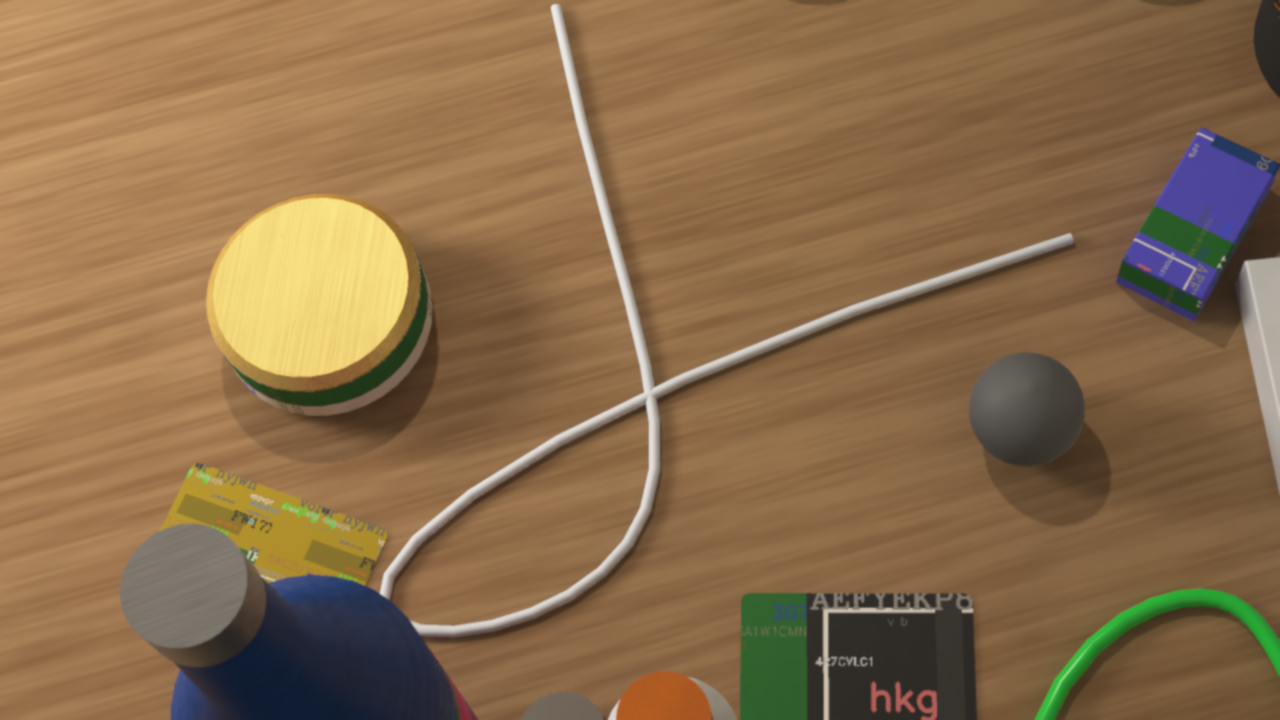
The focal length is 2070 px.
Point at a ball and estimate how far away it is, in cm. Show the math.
Position in the image: (1026, 409)
Opposite edges: (969, 409), (1084, 409)
Size in the image = 1084 - 969 = 115 px
Real size ≈ 4.2 cm
Distance = focal length * real size / size in the image = 2070 * 4.2 / 115 = 75.6 cm
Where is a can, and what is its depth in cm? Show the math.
Position in the image: (320, 304)
Opposite edges: (271, 207), (369, 403)
Size in the image = sqrt((369 - 271)^2 + (403 - 207)^2) = 219 px
Real size ≈ 8.8 cm
Distance = focal length * real size / size in the image = 2070 * 8.8 / 219 = 83.2 cm
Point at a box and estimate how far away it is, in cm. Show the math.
Position in the image: (1197, 223)
Opposite edges: (1152, 300), (1241, 146)
Size in the image = sqrt((1241 - 1152)^2 + (300 - 146)^2) = 178 px
Real size ≈ 7.0 cm
Distance = focal length * real size / size in the image = 2070 * 7.0 / 178 = 81.4 cm
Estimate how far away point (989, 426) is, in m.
0.760
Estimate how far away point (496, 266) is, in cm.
84.1
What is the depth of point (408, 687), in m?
0.570
